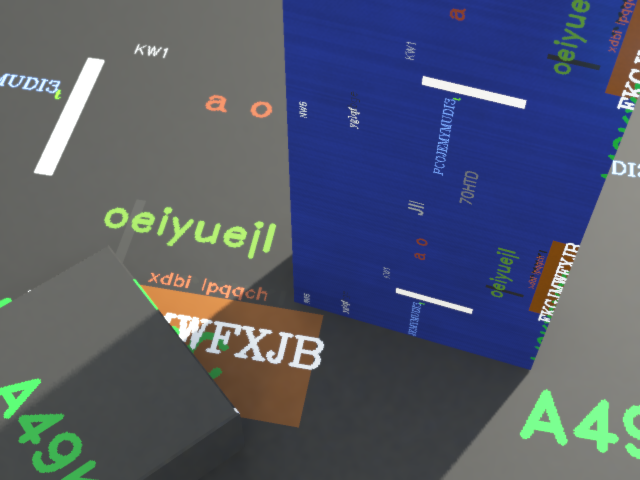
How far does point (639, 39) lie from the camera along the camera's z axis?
21.0 cm

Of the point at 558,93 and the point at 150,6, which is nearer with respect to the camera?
the point at 558,93

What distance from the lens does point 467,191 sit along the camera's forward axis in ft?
0.887

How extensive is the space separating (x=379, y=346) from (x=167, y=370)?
80 mm

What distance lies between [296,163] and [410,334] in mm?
91

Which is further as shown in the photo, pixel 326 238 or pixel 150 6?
pixel 150 6

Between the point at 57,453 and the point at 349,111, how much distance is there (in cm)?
13.8

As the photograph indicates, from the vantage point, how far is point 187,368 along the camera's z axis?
1.005 ft

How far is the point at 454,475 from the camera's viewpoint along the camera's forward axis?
12.38 inches

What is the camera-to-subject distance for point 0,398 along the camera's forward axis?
0.300 meters

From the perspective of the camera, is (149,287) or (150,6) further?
(150,6)

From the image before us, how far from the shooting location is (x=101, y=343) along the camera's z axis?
312 millimetres

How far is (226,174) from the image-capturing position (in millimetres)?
389

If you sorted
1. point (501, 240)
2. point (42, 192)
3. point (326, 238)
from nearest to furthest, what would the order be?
point (501, 240) → point (326, 238) → point (42, 192)

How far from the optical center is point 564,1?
20.9 centimetres

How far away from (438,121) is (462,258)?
6.0cm

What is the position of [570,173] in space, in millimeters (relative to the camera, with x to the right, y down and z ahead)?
(67, -18, 251)

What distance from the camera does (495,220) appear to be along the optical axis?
0.277m

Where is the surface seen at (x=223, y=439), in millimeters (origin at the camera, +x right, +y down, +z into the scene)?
(-31, 64, 303)

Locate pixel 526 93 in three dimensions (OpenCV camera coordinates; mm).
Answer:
(51, -36, 234)

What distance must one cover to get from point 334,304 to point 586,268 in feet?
0.327

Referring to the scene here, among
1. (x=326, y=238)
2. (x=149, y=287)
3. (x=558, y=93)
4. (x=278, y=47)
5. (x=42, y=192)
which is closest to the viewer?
(x=558, y=93)

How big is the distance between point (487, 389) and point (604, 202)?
3.95 inches
